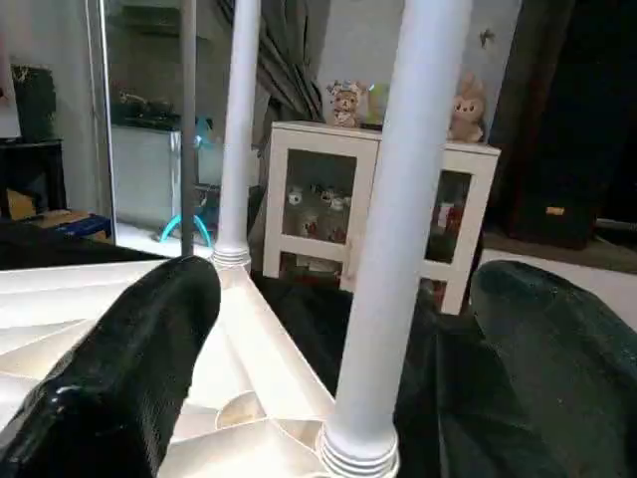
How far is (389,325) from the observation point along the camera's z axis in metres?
0.19

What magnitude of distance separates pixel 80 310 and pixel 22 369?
0.310 ft

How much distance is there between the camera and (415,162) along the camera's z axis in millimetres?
166

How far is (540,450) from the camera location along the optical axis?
0.27 m

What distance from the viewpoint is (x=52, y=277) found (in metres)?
0.43

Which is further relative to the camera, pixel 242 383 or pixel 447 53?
pixel 242 383

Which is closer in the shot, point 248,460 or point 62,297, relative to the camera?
point 248,460

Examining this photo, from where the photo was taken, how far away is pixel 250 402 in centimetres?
28.1

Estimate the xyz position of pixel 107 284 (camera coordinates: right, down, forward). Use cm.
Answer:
(-23.1, 4.5, 43.7)

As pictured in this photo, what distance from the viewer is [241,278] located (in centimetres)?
45.6

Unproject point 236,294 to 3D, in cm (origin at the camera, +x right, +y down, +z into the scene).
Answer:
(-8.8, 5.6, 43.7)

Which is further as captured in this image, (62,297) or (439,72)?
(62,297)

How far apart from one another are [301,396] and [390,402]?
99 mm

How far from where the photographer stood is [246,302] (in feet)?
1.37

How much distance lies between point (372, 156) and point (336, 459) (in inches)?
40.10

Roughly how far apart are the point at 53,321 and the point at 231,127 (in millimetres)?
252

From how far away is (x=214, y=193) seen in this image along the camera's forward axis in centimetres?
183.0

